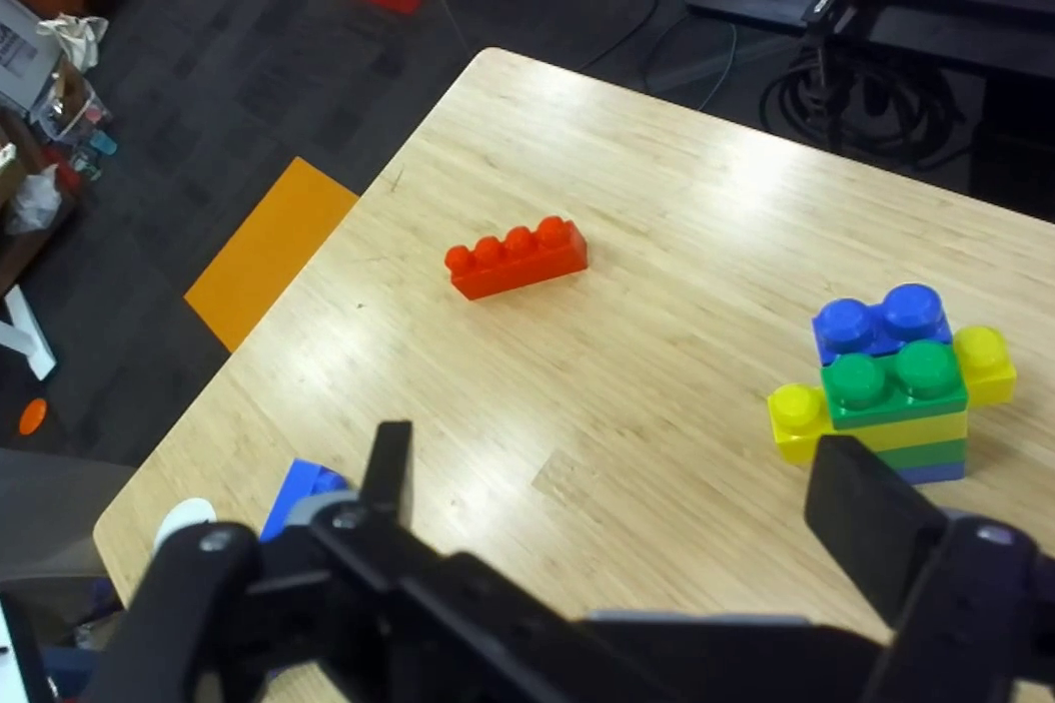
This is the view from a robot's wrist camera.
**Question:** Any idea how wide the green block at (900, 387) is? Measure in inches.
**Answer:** Best guess: 1.3 in.

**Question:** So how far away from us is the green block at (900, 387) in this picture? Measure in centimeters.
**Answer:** Depth: 38.0 cm.

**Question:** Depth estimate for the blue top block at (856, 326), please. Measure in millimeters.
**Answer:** 390 mm, roughly.

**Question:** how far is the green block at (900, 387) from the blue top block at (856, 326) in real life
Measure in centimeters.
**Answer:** Approximately 3.8 cm.

